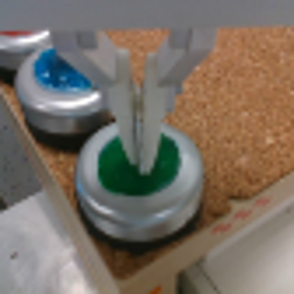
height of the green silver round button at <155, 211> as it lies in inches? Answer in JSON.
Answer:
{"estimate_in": 1.4}
